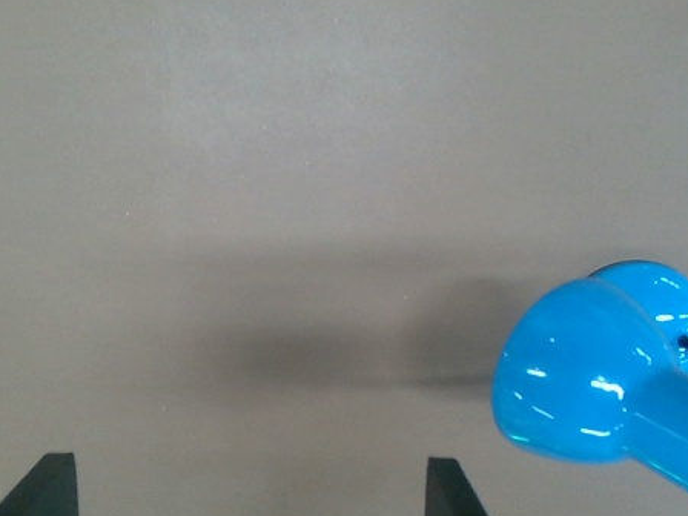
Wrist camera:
The axial distance from the jaws to the blue lamp @ column 595, row 383 is 15.2 cm.
To reach the blue lamp @ column 595, row 383, the hand has to go right.
